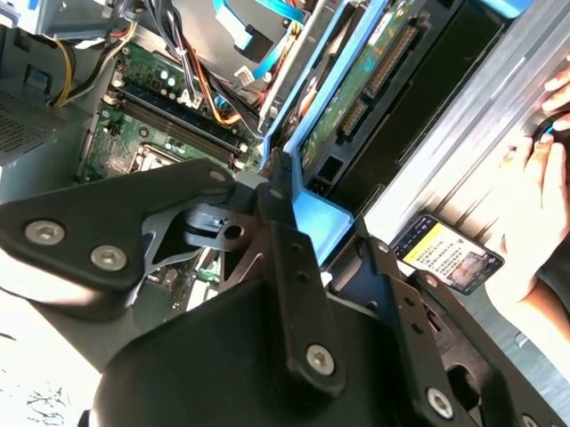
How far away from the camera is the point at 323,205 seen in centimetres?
12.8

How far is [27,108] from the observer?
13.41 inches

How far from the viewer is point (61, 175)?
0.388 m

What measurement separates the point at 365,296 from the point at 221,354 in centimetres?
5.4

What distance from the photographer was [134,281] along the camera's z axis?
66mm

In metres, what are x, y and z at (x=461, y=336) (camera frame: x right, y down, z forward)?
(0.050, 0.035, 0.097)

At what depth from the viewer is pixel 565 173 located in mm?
387

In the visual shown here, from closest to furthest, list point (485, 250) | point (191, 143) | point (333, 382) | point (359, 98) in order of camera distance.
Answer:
point (333, 382), point (359, 98), point (191, 143), point (485, 250)

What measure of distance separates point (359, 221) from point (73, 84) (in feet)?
1.208

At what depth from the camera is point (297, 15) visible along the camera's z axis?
0.847ft

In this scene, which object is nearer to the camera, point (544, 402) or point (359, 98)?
point (544, 402)

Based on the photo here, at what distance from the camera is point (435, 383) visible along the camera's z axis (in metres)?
0.070

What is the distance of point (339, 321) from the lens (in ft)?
0.274

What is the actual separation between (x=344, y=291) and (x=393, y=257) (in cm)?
2.1

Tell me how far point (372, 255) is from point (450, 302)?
28mm

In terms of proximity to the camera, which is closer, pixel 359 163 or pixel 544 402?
pixel 544 402

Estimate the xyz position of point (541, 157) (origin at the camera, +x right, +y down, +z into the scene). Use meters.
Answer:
(0.287, -0.061, 0.388)

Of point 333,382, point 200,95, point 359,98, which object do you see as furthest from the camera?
point 200,95

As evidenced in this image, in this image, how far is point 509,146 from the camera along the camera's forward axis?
0.424 metres

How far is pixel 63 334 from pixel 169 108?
1.102 ft

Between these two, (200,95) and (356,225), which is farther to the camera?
(200,95)

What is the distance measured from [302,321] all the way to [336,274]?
59 millimetres

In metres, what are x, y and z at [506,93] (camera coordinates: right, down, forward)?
(0.252, -0.134, 0.396)
